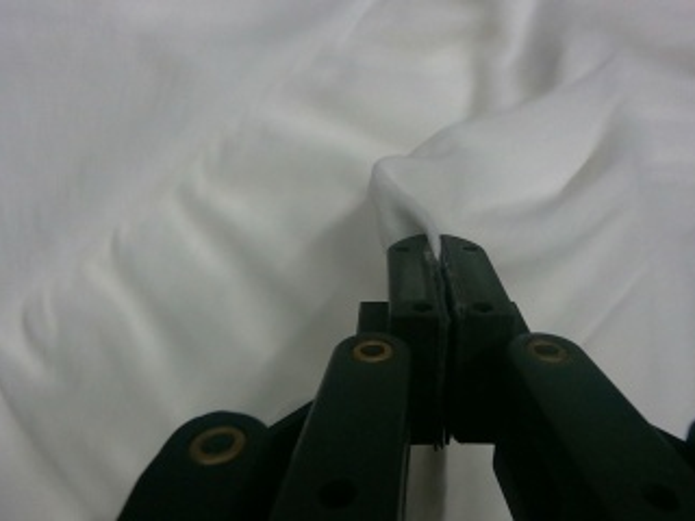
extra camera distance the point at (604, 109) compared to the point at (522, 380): 0.14m
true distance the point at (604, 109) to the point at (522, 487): 0.19m
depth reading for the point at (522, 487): 0.07m
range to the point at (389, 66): 0.22m
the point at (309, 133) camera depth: 0.20m
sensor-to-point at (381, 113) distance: 0.20m
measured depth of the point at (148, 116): 0.19m
